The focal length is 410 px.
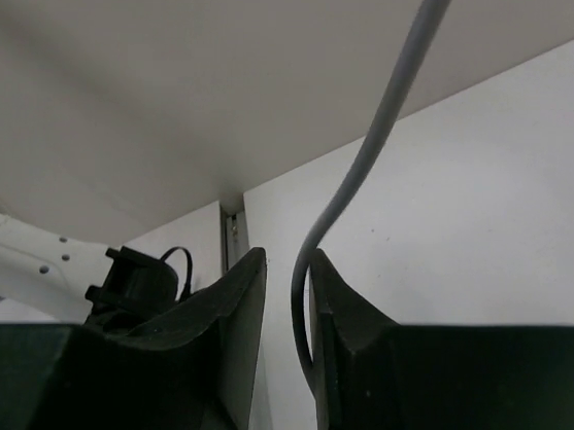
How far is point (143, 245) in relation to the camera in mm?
677

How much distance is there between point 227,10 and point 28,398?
0.566 metres

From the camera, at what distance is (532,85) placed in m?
0.566

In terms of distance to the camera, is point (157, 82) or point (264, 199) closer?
point (157, 82)

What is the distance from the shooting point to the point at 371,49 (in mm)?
578

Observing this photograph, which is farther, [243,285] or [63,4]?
[63,4]

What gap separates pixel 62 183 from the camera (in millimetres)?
615

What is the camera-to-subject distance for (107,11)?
0.490 m

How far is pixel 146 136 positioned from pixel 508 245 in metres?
0.492

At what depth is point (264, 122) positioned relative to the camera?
614 mm

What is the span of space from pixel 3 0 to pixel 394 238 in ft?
1.730

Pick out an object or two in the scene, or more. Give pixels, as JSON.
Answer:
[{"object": "cable", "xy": [375, 137]}]

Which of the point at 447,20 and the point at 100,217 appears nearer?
the point at 447,20

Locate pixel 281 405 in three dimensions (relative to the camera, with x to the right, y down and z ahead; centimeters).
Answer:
(-0.5, 17.6, 37.6)

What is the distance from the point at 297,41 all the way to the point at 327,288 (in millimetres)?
522

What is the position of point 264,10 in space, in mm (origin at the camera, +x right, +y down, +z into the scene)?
(-30, -271, 528)

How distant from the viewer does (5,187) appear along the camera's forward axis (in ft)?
1.977

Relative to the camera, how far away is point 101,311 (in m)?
0.344
